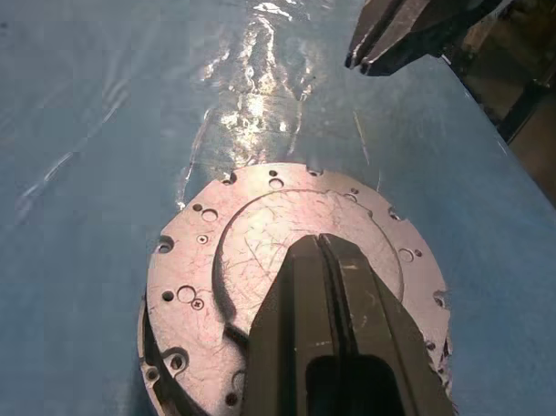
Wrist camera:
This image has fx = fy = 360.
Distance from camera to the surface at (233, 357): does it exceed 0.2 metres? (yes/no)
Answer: no
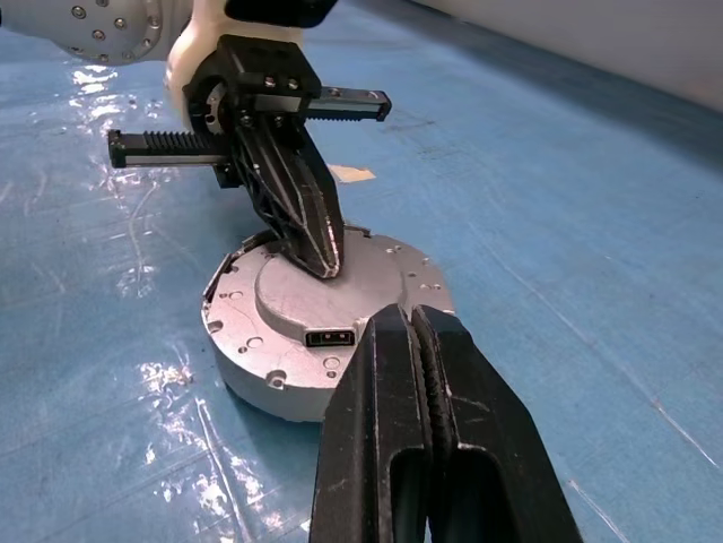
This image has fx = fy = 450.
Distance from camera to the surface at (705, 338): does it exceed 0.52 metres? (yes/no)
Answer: no
